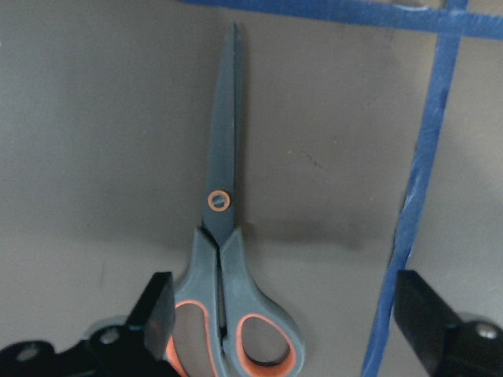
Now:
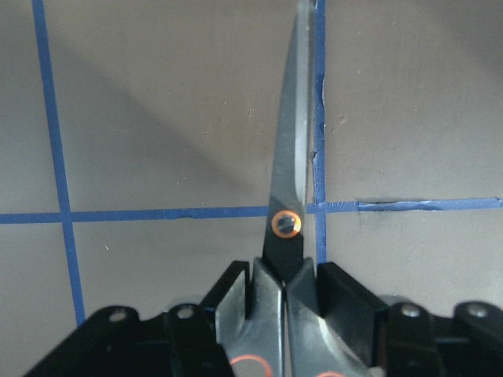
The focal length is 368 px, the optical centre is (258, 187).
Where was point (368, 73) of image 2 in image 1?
out of view
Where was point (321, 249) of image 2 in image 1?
[432, 114]
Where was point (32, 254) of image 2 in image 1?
out of view
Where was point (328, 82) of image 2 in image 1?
out of view
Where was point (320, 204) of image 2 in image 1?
[454, 14]
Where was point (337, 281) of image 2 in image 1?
on the gripper
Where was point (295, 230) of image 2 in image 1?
moved
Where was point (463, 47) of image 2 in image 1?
out of view
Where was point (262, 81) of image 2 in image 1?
out of view
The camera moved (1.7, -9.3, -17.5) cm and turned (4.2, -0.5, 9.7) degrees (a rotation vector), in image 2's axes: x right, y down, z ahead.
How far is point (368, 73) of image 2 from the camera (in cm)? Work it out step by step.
In image 1: out of view, so can't triangulate
Depth: about 32.0 cm
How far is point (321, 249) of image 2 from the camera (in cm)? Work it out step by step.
In image 1: (432, 114)
Lens distortion: small
Without the rotation = (432, 114) rotated by (-4.2, 0.5, -9.7) degrees = (421, 113)
Disparity in y = 113 - 249 = -136 px
Pixels from centre = 113 - 187 = -74 px
Depth = (focal length * move down - pixels from centre * move ahead) / disparity = (368 * (-9.3) - (-74) * (-17.5)) / (-136) = (-3422.4 - 1295) / (-136) = -4717.4 / (-136) = 34.7 cm
